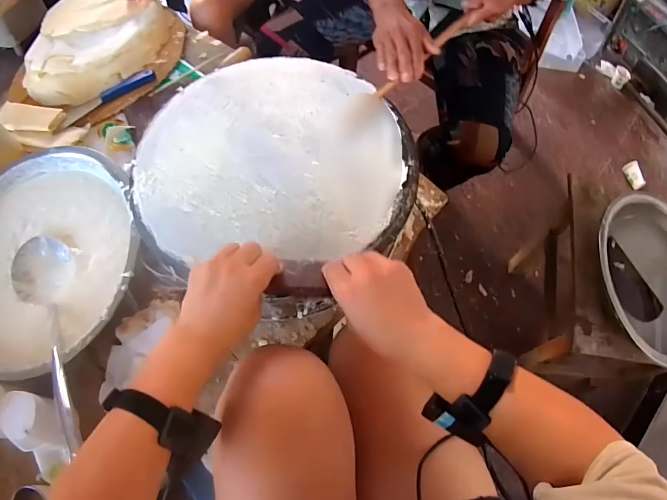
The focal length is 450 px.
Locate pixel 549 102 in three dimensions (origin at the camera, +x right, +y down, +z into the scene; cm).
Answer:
(79.8, -54.9, 145.1)

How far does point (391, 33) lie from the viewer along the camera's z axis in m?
0.626

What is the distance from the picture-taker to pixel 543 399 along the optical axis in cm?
33.0

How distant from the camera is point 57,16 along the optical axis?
2.813ft

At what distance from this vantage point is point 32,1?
59.12 inches

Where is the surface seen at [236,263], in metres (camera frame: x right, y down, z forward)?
(-0.087, 0.012, 0.402)

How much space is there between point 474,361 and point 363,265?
133 mm

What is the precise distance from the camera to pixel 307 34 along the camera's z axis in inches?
35.60

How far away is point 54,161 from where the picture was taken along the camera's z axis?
62.8 cm

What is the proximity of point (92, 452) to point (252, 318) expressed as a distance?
188 millimetres

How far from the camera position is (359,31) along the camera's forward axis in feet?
3.070

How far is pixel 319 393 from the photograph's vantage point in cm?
40.1

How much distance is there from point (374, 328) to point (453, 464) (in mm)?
233

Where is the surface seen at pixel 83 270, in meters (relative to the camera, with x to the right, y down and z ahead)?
(-0.356, 0.023, 0.575)

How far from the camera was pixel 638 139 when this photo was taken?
1378 millimetres
